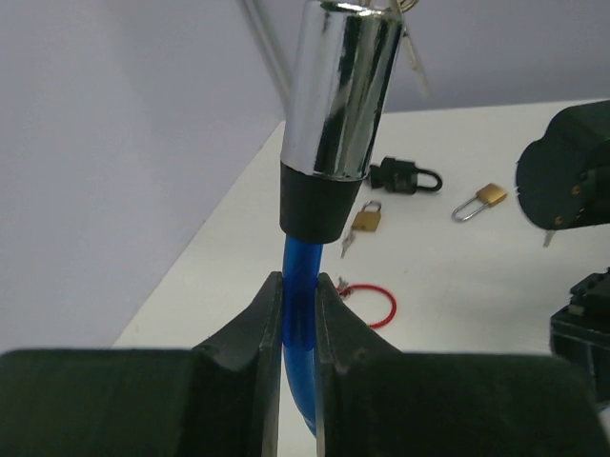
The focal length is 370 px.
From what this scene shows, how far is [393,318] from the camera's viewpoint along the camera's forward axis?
0.438m

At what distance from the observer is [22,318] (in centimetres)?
46.6

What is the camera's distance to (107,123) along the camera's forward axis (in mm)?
525

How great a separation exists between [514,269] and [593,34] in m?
0.405

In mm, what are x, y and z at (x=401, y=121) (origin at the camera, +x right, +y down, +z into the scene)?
(178, -214, 699)

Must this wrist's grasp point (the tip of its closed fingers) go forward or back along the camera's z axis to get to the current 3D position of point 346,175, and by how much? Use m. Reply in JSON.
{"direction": "back", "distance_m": 0.056}

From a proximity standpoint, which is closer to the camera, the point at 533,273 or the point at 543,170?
the point at 543,170

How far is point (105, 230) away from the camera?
544 mm

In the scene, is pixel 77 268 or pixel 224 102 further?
pixel 224 102

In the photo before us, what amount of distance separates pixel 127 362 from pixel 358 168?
7.3 cm

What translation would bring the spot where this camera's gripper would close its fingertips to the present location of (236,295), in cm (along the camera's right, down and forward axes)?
(-10.1, 7.3, 40.2)

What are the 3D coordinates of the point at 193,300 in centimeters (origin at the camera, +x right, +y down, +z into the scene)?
(-17.8, 10.3, 57.6)

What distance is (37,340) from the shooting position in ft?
1.589

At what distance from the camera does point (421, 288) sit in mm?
451

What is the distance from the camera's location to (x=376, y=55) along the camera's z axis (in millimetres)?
80

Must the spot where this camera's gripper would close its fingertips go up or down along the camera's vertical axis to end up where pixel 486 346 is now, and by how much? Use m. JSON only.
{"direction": "down", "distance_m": 0.097}

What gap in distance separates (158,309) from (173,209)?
17.2 centimetres

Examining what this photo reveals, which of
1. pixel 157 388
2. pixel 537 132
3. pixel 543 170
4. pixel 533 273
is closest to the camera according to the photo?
pixel 157 388

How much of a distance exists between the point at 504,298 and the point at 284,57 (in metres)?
0.654

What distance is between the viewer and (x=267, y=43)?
769mm

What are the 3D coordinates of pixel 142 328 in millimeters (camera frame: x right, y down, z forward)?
(-257, 147, 573)

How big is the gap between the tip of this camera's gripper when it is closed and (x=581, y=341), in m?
0.216

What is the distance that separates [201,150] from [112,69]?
0.636ft

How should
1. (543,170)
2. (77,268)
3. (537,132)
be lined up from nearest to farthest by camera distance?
(543,170) < (77,268) < (537,132)

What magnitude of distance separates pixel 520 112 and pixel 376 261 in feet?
1.180

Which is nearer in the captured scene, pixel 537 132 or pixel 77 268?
pixel 77 268

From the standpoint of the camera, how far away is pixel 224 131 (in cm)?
72.0
